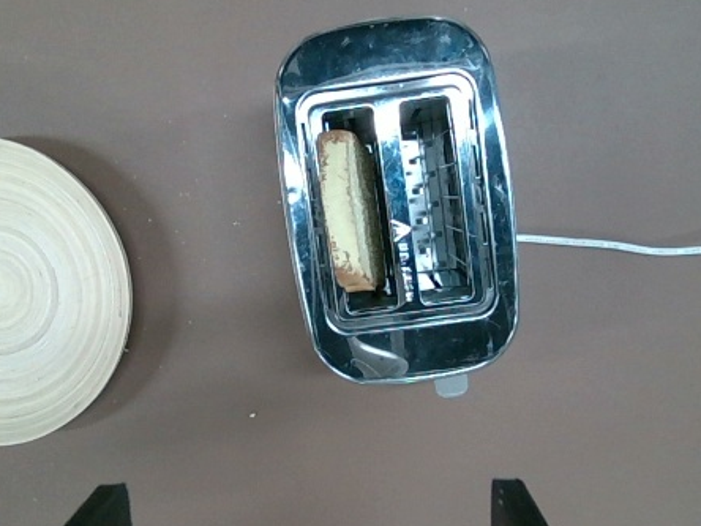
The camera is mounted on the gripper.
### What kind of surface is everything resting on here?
Everything is resting on a plain, flat, brownish-grey surface.

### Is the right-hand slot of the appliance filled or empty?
The right-hand slot is empty.

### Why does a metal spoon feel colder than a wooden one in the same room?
Metal conducts heat away from your hand faster than wood does, so it feels colder.

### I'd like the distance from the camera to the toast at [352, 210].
The toast at [352, 210] appears at a camera distance of 38.5 centimeters.

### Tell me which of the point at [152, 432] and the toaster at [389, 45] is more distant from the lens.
Depth comparison of the point at [152, 432] and the toaster at [389, 45]: the farther is the point at [152, 432].

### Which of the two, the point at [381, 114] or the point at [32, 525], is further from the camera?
Seen from the camera, of the point at [381, 114] and the point at [32, 525] the further one is the point at [32, 525].

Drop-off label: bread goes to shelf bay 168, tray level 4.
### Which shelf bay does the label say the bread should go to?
The label says the bread should go to shelf bay 168.

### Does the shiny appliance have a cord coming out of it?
Yes, a pale cord comes out of its right side.

